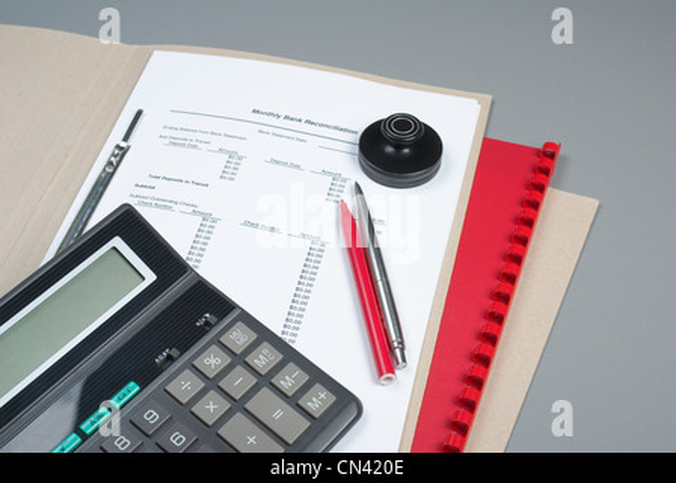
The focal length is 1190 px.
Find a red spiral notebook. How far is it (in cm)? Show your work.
Pixel: (480, 287)
Edges: (435, 450), (522, 145)
Size in pixels = √((522 − 435)² + (450 − 145)²) = 317 px
True size ≈ 18.7 cm
Depth = focal length × true size ÷ size in pixels = 1190 × 18.7 ÷ 317 = 70.2 cm
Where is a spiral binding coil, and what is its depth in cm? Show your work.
Pixel: (501, 299)
Edges: (453, 450), (553, 142)
Size in pixels = √((553 − 453)² + (450 − 142)²) = 324 px
True size ≈ 18.7 cm
Depth = focal length × true size ÷ size in pixels = 1190 × 18.7 ÷ 324 = 68.7 cm
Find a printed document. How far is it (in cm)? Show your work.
Pixel: (284, 203)
Edges: (148, 64), (423, 335)
Size in pixels = √((423 − 148)² + (335 − 64)²) = 386 px
True size ≈ 24.0 cm
Depth = focal length × true size ÷ size in pixels = 1190 × 24.0 ÷ 386 = 74.0 cm
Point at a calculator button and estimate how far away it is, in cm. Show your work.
Pixel: (276, 415)
Edges: (252, 397), (301, 433)
Size in pixels = √((301 − 252)² + (433 − 397)²) = 61 px
True size ≈ 3.1 cm
Depth = focal length × true size ÷ size in pixels = 1190 × 3.1 ÷ 61 = 60.5 cm
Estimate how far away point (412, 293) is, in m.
0.693
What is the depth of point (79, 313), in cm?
63.8
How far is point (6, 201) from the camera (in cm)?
73.4
